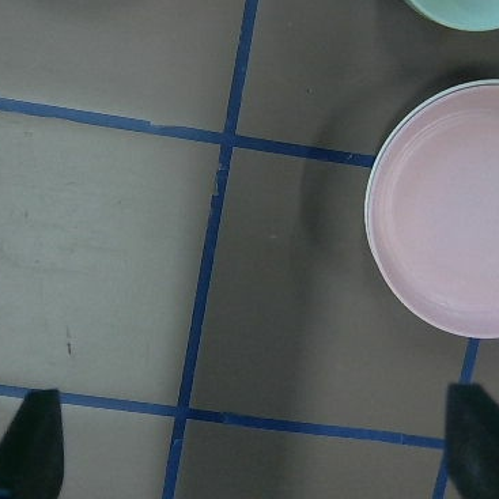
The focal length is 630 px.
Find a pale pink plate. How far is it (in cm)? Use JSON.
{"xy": [492, 207], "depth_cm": 52.6}
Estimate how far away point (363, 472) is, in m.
0.563
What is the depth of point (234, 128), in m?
0.515
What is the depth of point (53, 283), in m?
0.526
